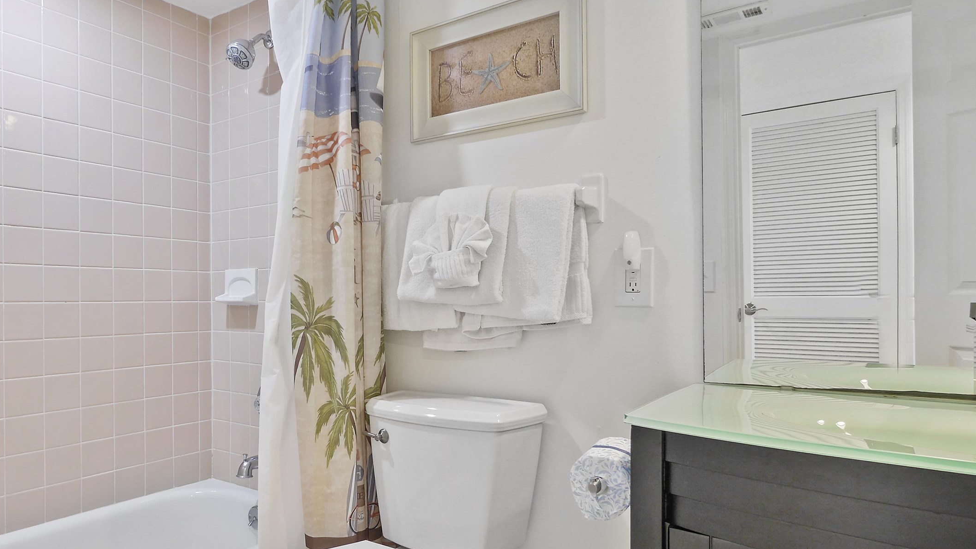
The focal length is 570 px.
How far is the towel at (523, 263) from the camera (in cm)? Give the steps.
Edges: (531, 188), (512, 325)
True size ≈ 33.0 cm
Size in pixels = √((531 - 512)² + (325 - 188)²) = 138 px
Distance from the camera = focal length · true size / size in pixels = 570 · 33.0 / 138 = 136.3 cm
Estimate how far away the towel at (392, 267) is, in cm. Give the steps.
Edges: (411, 203), (413, 330)
True size ≈ 34.3 cm
Size in pixels = √((413 - 411)² + (330 - 203)²) = 127 px
Distance from the camera = focal length · true size / size in pixels = 570 · 34.3 / 127 = 153.9 cm
